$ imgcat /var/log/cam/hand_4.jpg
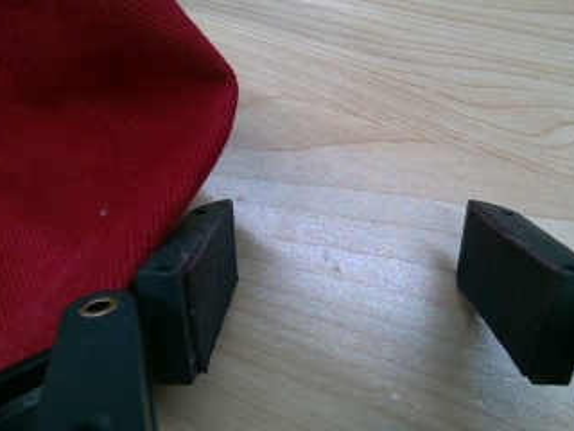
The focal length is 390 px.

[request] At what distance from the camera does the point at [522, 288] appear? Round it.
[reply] Approximately 0.07 m
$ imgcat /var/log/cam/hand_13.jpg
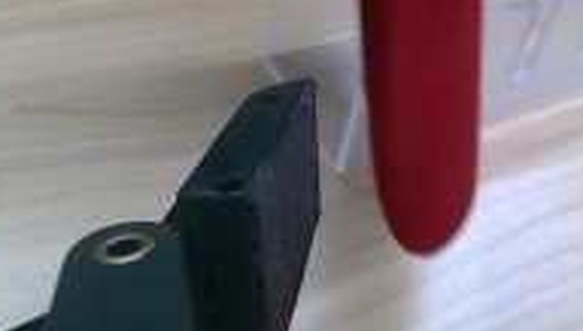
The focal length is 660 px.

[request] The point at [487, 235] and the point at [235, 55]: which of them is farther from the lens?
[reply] The point at [235, 55]
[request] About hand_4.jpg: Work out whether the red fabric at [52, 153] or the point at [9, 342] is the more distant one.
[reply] The red fabric at [52, 153]
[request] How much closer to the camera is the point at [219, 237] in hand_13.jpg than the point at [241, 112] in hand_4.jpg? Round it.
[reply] 0.06 m
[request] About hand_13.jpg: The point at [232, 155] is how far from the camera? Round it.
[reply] Approximately 0.08 m
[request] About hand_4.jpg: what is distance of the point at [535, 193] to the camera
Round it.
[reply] Approximately 0.12 m
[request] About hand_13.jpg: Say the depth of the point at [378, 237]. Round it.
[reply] Approximately 0.26 m
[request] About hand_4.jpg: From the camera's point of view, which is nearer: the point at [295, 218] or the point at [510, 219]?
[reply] The point at [510, 219]
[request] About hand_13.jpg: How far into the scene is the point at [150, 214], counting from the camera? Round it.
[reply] Approximately 0.26 m
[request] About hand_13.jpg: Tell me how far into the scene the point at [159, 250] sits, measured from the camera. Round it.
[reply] Approximately 0.07 m
